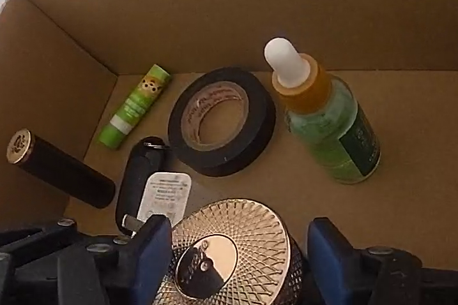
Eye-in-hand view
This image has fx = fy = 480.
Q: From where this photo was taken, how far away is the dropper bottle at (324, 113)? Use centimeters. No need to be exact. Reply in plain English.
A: Along the camera's viewing axis, the dropper bottle at (324, 113) is 19 cm out.
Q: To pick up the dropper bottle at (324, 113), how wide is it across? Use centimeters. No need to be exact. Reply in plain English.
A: The dropper bottle at (324, 113) measures 3 cm across.
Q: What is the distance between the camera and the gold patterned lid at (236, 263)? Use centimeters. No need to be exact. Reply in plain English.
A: The gold patterned lid at (236, 263) appears at a camera distance of 13 cm.
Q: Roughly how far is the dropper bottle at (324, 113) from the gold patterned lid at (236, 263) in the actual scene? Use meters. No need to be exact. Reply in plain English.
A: The direct distance between the dropper bottle at (324, 113) and the gold patterned lid at (236, 263) works out to 0.08 m.
